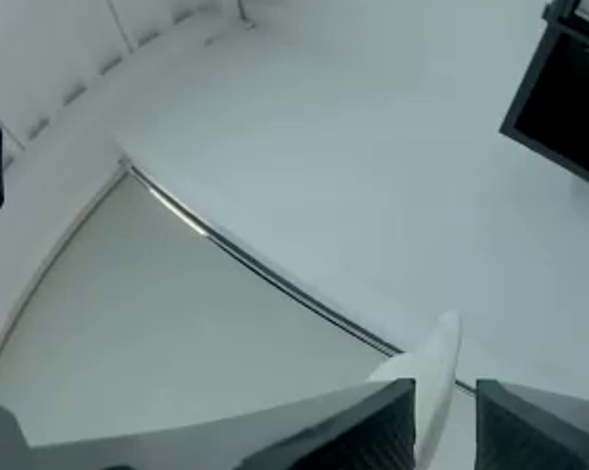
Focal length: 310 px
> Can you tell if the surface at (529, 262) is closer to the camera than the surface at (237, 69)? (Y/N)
Y.
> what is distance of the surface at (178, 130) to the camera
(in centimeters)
138
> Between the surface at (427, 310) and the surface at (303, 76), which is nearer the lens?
surface at (427, 310)
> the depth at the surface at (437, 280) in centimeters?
81
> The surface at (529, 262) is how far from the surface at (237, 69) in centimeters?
153
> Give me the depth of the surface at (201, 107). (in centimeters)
143
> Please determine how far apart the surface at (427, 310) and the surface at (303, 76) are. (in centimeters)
114
